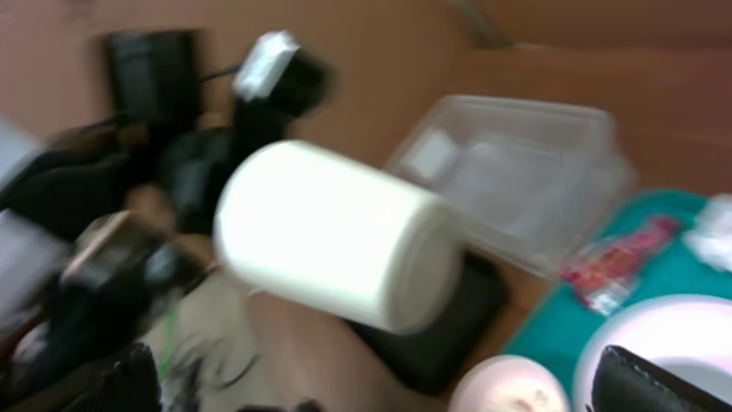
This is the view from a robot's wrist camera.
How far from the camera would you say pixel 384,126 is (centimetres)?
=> 109.3 cm
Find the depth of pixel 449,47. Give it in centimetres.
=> 109.4 cm
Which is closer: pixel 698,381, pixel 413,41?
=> pixel 698,381
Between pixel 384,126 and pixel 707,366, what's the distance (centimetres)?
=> 81.8 cm
